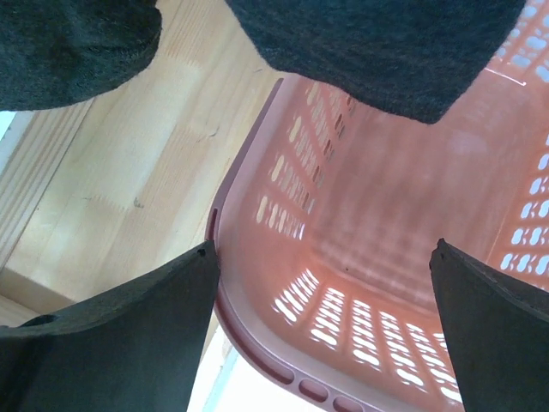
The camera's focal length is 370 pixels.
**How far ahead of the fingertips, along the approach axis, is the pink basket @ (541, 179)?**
Roughly 12.6 centimetres

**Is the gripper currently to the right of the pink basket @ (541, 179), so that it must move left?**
No

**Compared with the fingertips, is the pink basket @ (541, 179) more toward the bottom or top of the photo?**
Top

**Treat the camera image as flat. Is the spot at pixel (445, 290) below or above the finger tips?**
Below

